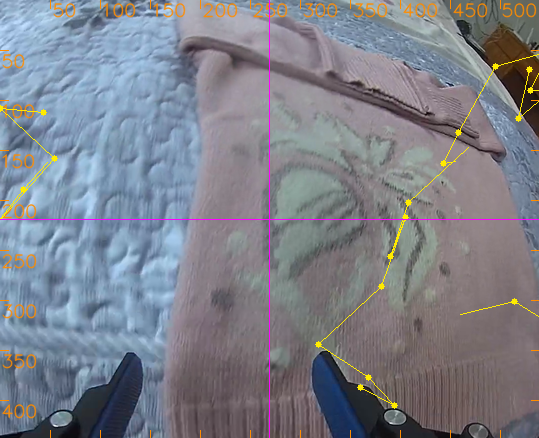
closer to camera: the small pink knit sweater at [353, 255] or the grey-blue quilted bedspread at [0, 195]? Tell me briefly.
The grey-blue quilted bedspread sits closer.

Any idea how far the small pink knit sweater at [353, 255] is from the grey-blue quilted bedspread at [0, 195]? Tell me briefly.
Best guess: 0.228 m.

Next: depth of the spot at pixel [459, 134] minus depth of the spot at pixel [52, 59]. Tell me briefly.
Around 0.179 m, I think.

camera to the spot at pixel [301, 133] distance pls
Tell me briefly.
It's roughly 0.238 m from the lens.

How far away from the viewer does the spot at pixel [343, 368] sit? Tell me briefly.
Maybe 0.161 m.

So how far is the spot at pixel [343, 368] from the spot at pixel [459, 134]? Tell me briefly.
That's roughly 0.399 m.

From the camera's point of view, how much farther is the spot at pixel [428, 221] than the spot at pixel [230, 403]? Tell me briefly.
About 0.130 m further away.

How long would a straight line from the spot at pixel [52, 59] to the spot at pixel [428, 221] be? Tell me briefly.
The distance is about 0.377 m.

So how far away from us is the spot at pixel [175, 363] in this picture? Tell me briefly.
Roughly 0.125 m.

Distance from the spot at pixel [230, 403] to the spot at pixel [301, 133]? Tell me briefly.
About 0.195 m, straight-line.

